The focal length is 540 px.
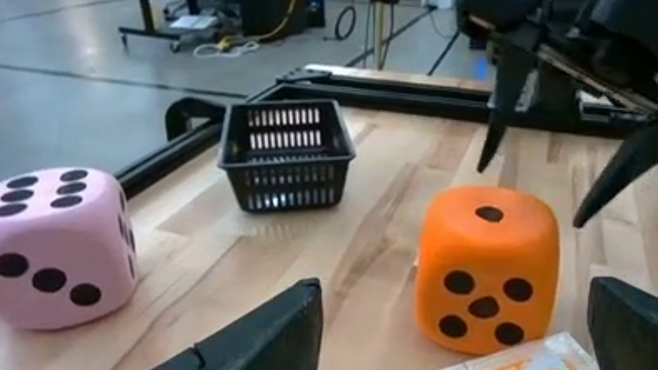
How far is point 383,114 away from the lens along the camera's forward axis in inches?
27.50

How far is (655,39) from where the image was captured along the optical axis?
0.240 metres

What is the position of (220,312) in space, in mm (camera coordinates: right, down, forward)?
(-71, 86, 373)

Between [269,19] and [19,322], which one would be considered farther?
[269,19]

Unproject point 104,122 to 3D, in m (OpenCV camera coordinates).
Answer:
(-1.199, -0.335, 3.147)

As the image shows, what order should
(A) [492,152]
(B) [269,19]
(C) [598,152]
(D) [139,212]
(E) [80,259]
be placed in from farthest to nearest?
(B) [269,19] → (C) [598,152] → (D) [139,212] → (E) [80,259] → (A) [492,152]

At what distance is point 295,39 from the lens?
4.687 m

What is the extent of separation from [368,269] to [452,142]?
26.3cm

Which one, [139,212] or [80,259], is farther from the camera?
[139,212]

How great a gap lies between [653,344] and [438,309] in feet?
0.780

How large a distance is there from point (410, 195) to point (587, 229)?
162 mm

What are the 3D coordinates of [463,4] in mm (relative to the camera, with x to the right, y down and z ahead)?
(76, -102, 298)

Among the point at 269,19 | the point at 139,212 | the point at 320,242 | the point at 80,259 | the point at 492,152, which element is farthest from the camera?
the point at 269,19

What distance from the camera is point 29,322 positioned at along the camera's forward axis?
1.170 feet

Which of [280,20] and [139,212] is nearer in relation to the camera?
[139,212]

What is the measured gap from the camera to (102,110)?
130.13 inches

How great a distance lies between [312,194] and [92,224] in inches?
7.20

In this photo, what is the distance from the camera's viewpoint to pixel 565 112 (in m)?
0.624

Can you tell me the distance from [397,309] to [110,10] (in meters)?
5.806

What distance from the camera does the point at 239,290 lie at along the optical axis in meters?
0.392

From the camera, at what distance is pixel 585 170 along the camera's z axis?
0.535 meters

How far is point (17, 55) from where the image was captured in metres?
4.322

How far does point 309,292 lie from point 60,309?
310 millimetres
